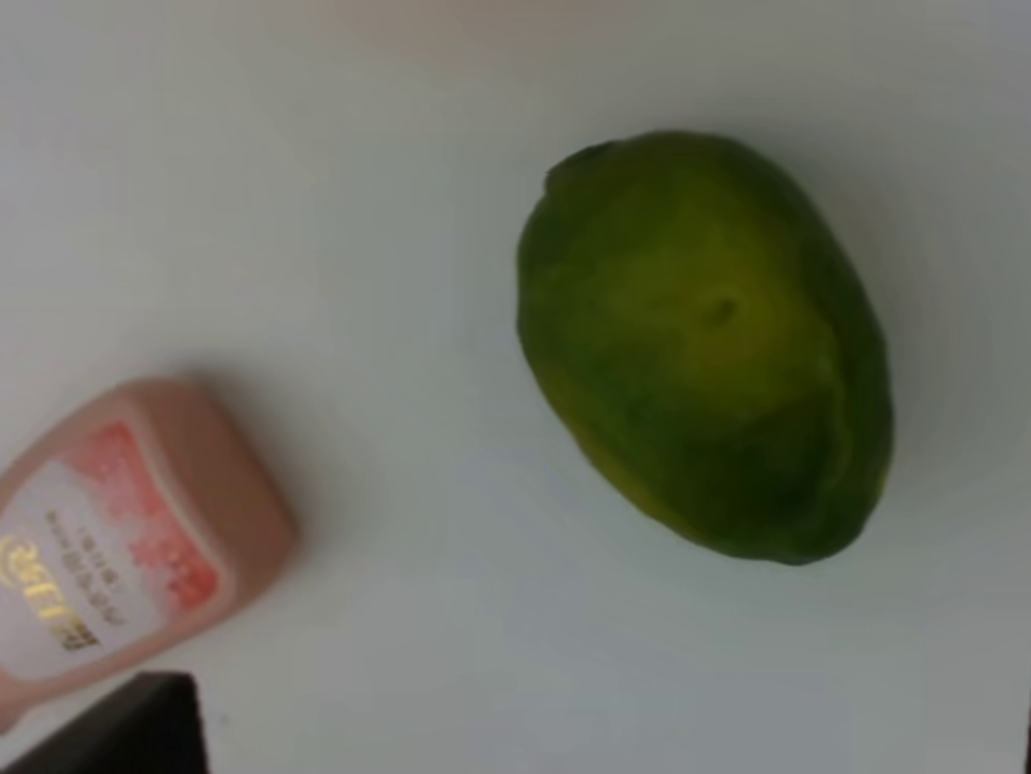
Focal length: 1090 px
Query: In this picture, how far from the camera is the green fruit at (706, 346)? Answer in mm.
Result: approximately 184 mm
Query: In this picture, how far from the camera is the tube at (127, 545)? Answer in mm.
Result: approximately 232 mm
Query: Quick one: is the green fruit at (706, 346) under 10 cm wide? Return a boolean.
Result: true
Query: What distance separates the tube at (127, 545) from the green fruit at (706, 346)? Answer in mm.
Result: approximately 132 mm
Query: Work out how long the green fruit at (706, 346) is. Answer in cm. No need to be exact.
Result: approximately 9 cm
